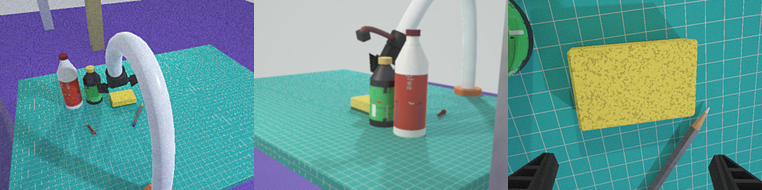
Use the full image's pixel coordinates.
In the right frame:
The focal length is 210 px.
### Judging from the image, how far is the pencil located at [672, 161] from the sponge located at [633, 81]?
102 millimetres

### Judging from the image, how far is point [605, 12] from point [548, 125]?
108 millimetres

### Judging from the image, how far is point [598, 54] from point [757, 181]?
117 millimetres

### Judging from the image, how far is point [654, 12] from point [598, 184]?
173 millimetres

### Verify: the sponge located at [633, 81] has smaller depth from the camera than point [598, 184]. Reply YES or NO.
YES

